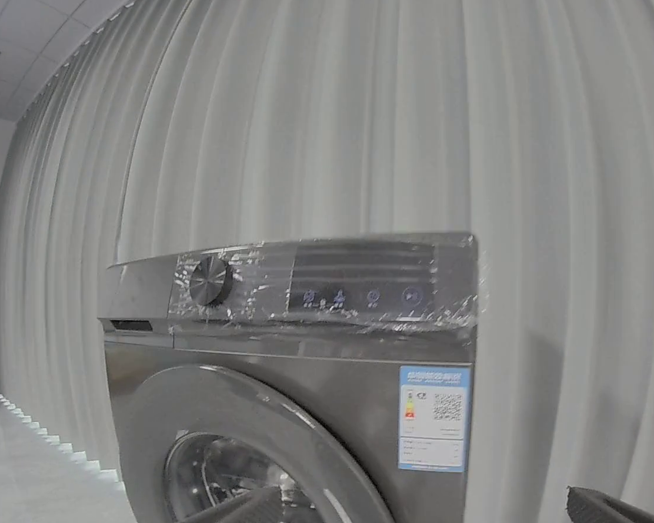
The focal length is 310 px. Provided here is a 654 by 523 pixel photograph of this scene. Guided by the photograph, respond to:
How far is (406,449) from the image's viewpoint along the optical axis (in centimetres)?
25.7

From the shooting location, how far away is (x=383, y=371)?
0.913 ft

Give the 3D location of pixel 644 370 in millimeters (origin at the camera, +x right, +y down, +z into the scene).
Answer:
(703, 210, 411)

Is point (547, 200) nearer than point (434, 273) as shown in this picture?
No

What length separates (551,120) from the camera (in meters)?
0.59

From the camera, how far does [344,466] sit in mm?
282

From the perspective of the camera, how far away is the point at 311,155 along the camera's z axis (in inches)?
35.83

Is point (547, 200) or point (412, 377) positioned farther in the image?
point (547, 200)

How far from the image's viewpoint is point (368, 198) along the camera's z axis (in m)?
0.86

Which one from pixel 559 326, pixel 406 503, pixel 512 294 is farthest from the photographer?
pixel 512 294

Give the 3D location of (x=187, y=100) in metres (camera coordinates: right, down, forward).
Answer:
(-0.531, -0.600, 1.108)

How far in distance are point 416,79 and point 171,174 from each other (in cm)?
82.3

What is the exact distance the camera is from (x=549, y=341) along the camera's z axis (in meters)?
0.54

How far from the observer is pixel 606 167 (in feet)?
1.78

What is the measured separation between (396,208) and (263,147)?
0.46m

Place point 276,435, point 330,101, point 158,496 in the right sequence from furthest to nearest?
point 330,101 → point 158,496 → point 276,435

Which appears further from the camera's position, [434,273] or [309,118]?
[309,118]

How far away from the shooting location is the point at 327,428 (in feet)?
0.98

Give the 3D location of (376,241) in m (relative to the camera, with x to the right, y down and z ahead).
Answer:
(0.048, -0.021, 0.309)

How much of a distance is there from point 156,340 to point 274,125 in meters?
0.74

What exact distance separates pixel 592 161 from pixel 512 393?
1.986 ft

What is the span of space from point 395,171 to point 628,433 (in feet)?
2.88

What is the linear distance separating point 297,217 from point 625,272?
0.88 metres
